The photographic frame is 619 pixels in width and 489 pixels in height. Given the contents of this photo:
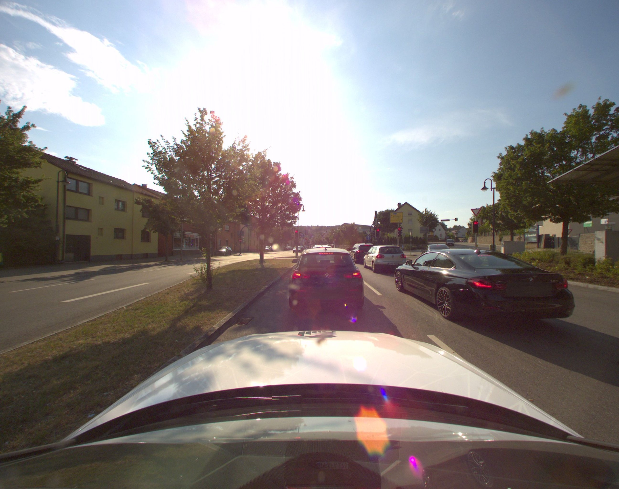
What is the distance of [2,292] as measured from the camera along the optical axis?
26.5 feet

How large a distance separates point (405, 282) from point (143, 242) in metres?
28.7

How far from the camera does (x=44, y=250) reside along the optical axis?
16.5 metres

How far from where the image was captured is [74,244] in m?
18.8

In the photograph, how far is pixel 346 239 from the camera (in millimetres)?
70002

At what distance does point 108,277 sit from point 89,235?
39.5 ft

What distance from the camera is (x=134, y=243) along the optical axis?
24468 mm

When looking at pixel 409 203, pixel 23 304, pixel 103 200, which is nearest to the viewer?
pixel 23 304

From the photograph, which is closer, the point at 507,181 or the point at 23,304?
the point at 23,304

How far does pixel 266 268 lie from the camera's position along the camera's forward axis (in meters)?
14.3

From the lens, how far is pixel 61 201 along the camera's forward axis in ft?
57.1

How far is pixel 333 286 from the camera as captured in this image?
16.0 feet

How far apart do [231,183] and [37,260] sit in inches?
792

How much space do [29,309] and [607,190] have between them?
22617 mm

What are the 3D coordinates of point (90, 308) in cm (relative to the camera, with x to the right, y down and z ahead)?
(-554, 160, 573)

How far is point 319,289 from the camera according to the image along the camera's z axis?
502 cm

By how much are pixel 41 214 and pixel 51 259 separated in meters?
3.24

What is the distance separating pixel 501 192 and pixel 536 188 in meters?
1.57

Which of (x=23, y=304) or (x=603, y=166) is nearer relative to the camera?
(x=23, y=304)

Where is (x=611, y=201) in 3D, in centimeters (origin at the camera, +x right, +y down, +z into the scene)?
(1639, -225, 1274)

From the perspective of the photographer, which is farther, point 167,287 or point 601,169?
point 601,169

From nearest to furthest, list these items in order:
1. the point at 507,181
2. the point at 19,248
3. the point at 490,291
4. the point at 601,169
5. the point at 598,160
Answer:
the point at 490,291
the point at 598,160
the point at 601,169
the point at 507,181
the point at 19,248

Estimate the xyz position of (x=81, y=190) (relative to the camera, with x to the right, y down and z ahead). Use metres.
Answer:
(-19.68, -4.37, 19.61)
